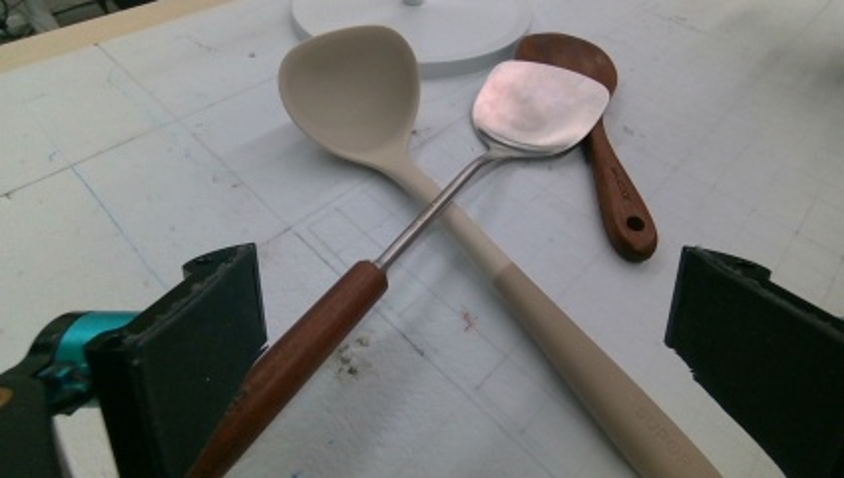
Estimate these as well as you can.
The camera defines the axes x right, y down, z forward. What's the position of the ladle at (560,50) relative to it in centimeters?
(10.7, -14.6, 33.4)
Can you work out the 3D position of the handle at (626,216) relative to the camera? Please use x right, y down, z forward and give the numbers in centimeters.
(10.8, -1.2, 22.8)
